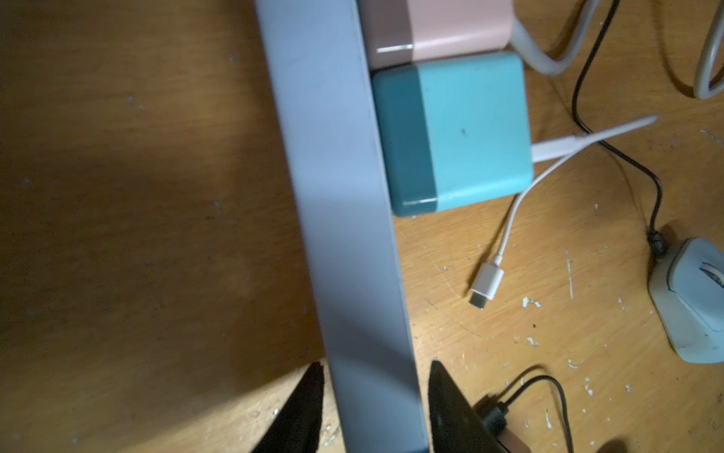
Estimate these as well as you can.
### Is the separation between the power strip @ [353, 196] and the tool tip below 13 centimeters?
Yes.

